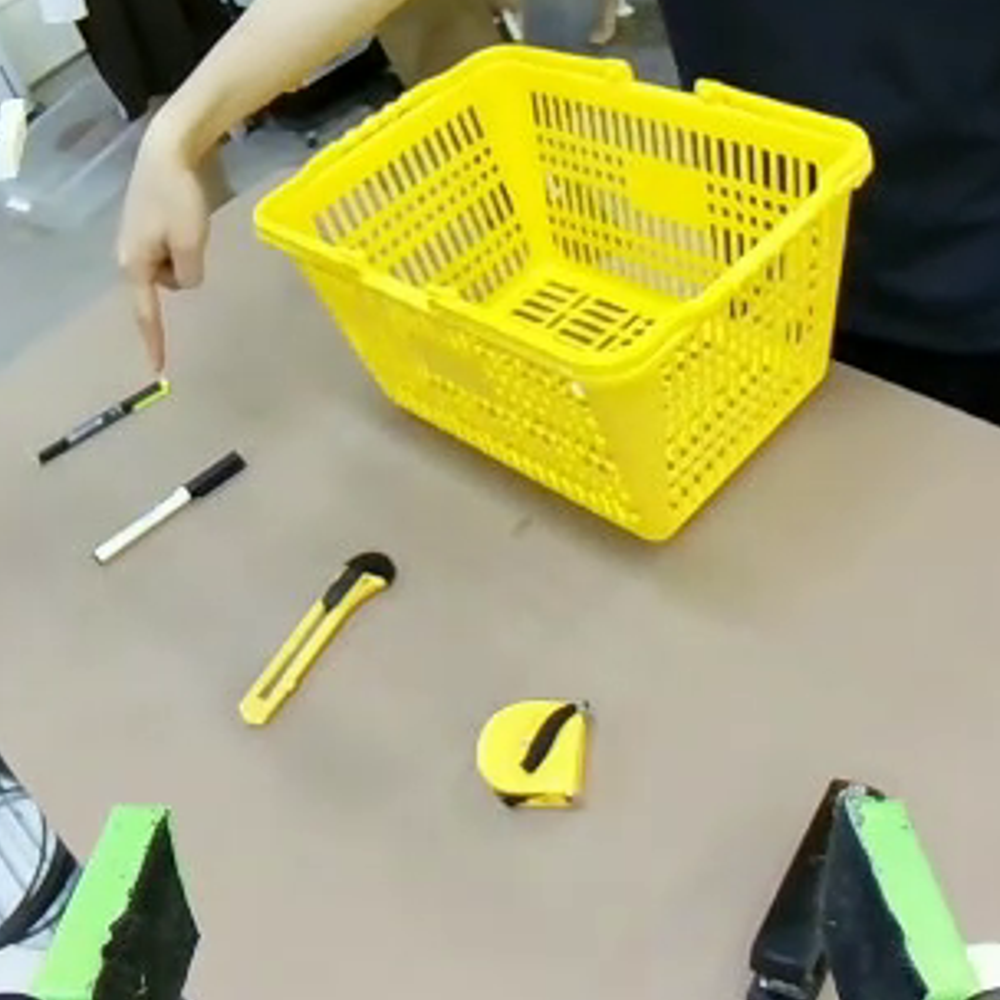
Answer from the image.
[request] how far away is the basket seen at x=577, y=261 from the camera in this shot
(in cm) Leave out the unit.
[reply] 95.4
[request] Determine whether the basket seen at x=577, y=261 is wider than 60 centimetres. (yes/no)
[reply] no
